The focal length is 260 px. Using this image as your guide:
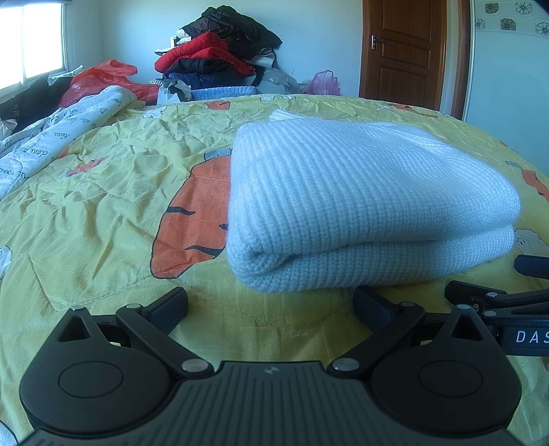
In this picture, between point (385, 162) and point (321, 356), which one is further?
point (385, 162)

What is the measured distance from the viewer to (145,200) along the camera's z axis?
227mm

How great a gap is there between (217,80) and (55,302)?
163.6 cm

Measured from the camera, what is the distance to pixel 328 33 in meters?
1.744

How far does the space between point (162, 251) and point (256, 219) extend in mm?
96

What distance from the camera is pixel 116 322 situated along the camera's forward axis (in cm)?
8.3

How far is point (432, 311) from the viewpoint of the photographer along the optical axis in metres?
0.128

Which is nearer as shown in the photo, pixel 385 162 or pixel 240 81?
pixel 385 162

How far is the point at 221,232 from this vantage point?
0.192 m

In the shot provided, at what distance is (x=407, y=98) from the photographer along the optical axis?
198.8cm

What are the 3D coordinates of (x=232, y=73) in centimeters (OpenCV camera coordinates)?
(-25.7, -104.2, 148.5)

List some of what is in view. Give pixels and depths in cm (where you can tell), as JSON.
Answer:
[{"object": "bed", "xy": [103, 192], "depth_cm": 24.1}, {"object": "bright window", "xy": [38, 41]}, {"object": "white printed blanket", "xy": [51, 134]}, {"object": "light blue knit sweater", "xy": [360, 199], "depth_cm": 11.8}]

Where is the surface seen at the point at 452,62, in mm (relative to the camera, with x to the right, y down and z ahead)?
(1725, -1576, 1579)

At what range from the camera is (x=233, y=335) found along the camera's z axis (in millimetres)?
129

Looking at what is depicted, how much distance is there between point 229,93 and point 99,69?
0.540 m

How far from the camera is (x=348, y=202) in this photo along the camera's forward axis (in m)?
0.117

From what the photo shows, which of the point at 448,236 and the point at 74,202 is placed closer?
the point at 448,236

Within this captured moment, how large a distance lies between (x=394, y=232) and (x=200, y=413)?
11.5cm
